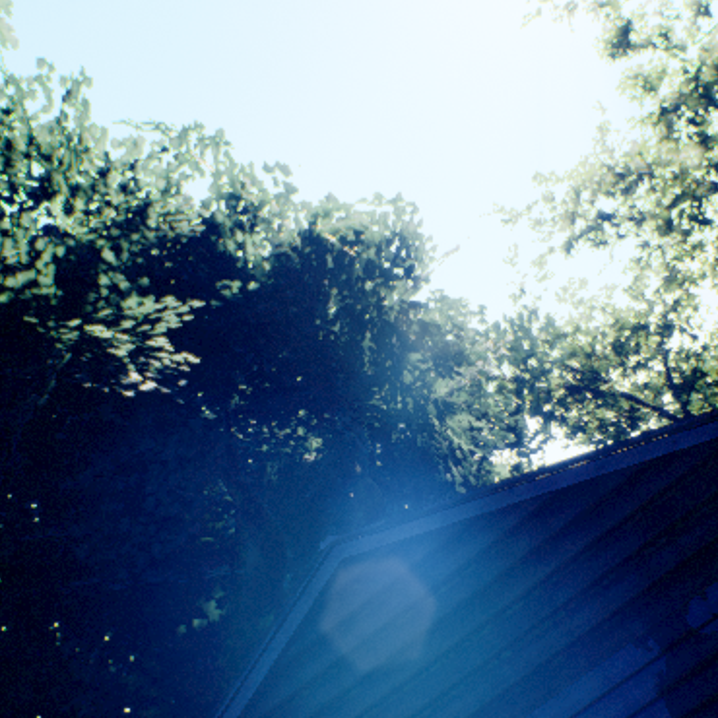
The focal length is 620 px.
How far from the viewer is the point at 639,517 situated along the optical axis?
5198 millimetres

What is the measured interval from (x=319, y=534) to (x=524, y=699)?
1894 cm

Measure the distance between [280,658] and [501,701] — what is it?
209cm

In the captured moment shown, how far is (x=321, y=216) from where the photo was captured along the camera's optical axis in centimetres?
1977

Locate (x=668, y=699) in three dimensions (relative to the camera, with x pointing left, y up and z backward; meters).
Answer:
(-2.57, -2.83, -4.62)

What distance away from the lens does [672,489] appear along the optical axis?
5.17m

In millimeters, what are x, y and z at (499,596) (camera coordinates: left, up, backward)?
(-1310, -2217, -5431)

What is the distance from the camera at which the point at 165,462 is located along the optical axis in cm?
1859

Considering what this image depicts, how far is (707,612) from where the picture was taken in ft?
15.5

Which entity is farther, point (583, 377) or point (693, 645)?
point (583, 377)

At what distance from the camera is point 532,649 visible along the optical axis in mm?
5167

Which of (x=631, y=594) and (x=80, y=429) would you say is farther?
(x=80, y=429)

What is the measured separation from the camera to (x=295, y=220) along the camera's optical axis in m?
23.6

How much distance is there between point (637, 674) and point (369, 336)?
17653 millimetres

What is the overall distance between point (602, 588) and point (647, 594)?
0.37m

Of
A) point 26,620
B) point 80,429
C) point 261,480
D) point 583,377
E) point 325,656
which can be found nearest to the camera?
point 325,656

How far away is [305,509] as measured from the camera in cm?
2423

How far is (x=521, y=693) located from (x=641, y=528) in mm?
1822

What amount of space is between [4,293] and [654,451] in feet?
36.8

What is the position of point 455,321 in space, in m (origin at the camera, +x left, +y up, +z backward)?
(-3.19, 1.12, -20.35)

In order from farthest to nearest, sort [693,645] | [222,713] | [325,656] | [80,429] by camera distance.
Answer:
1. [80,429]
2. [325,656]
3. [222,713]
4. [693,645]

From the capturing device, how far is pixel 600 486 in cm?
542

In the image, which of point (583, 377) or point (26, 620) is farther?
point (583, 377)
